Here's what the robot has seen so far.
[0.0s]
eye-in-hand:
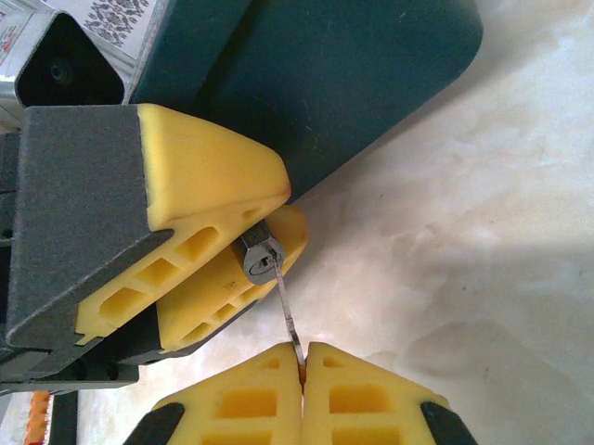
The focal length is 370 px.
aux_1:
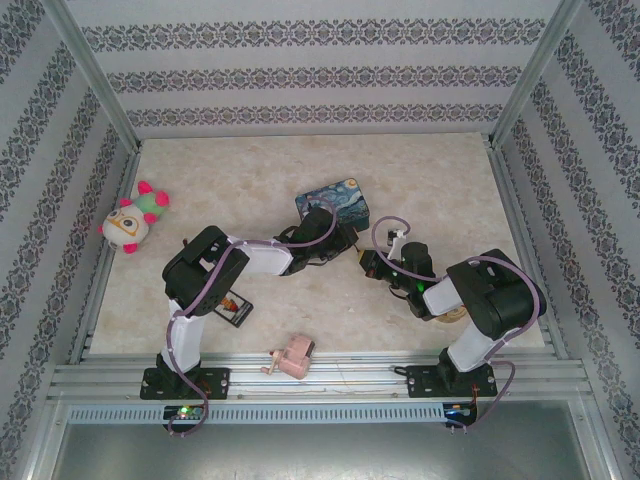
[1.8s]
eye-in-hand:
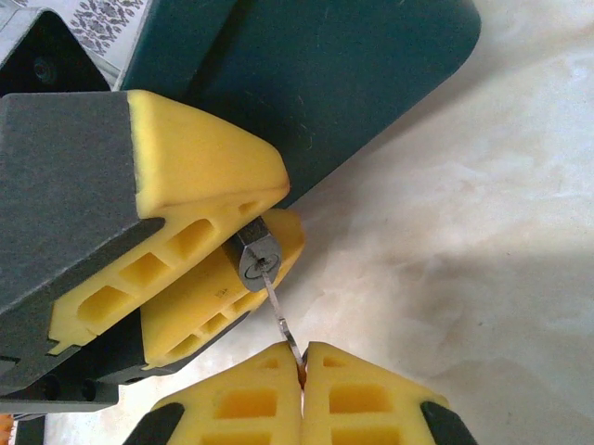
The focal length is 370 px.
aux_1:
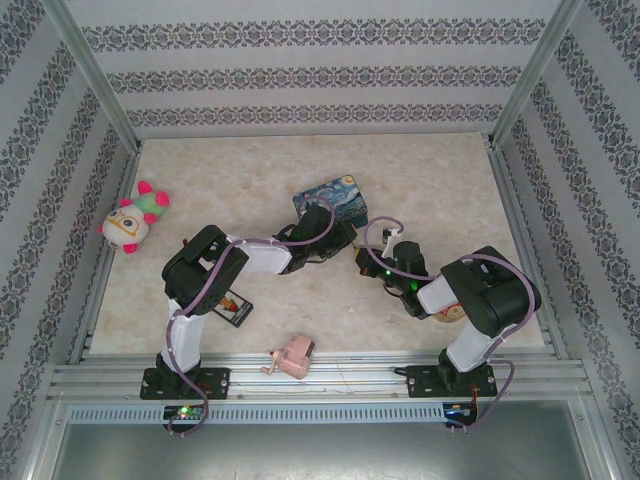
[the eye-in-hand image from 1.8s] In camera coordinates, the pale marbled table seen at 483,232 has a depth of four inches.
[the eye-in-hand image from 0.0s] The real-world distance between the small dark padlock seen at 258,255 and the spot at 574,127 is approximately four inches.
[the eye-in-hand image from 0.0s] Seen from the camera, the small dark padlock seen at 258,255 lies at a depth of four inches.
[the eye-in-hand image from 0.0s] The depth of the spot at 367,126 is five inches.
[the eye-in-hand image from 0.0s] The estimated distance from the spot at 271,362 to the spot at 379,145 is four inches.
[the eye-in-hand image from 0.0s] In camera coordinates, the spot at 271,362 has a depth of three inches.
